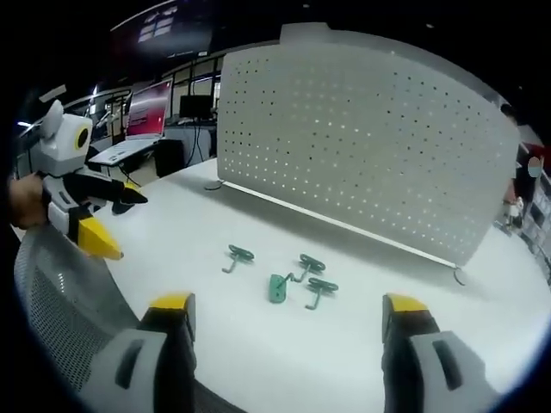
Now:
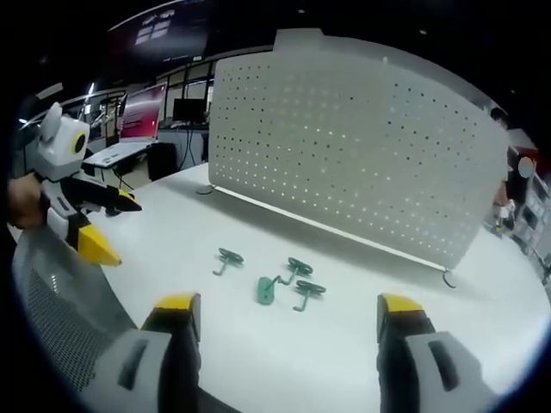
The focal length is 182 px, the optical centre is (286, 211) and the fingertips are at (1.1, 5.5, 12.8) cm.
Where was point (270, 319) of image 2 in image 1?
[281, 318]
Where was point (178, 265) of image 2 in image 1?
[186, 262]
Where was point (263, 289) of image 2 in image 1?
[275, 287]
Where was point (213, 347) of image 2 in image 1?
[222, 347]
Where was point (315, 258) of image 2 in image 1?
[326, 254]
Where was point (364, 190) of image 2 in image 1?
[377, 185]
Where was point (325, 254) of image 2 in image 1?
[335, 250]
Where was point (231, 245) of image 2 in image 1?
[241, 242]
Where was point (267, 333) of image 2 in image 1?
[278, 332]
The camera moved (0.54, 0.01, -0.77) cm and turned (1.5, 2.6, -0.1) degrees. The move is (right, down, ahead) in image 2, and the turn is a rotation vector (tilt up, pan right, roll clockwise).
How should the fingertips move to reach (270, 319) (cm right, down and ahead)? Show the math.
Match in image 1: (281, 318)
Lens distortion: too large to triangulate
Estimated depth ≈ 20.4 cm
Right of the camera ≈ -2.0 cm
Down from the camera ≈ 14.0 cm
From the fingertips = (right, down, depth) − fingertips = (-2.0, 14.0, 20.4) − (1.1, 5.5, 12.8) = (-3.1, 8.5, 7.6) cm
Would closing now pinch that exact spot? no
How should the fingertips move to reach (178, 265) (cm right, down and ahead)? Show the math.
Match in image 1: (186, 262)
Lens distortion: too large to triangulate
Estimated depth ≈ 24.8 cm
Right of the camera ≈ -17.5 cm
Down from the camera ≈ 8.8 cm
From the fingertips = (right, down, depth) − fingertips = (-17.5, 8.8, 24.8) − (1.1, 5.5, 12.8) = (-18.6, 3.3, 12.0) cm
Would closing now pinch that exact spot? no
